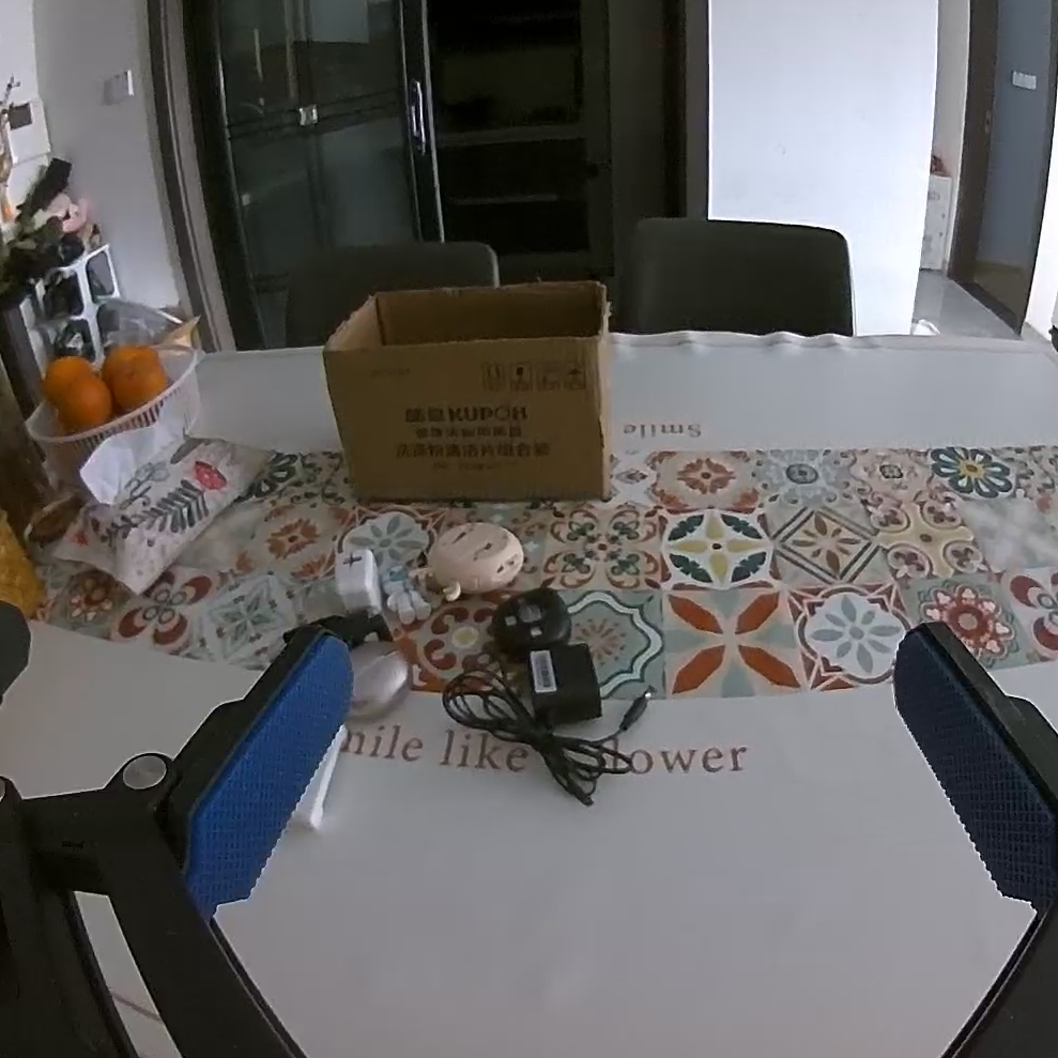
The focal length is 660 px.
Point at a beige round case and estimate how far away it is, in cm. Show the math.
Location: (474, 554)
Opposite edges: (426, 568), (523, 550)
Span in the image = √((523 − 426)² + (568 − 550)²) = 99 px
True span ≈ 7.3 cm
Depth = focal length × true span / span in the image = 660 × 7.3 / 99 = 48.7 cm
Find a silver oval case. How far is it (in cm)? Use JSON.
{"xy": [379, 685], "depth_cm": 37.3}
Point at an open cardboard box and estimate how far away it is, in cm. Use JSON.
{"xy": [474, 407], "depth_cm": 52.3}
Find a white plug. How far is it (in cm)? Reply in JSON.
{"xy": [358, 575], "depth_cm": 43.2}
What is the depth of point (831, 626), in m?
0.441
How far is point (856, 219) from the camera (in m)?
1.604
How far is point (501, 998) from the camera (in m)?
0.231
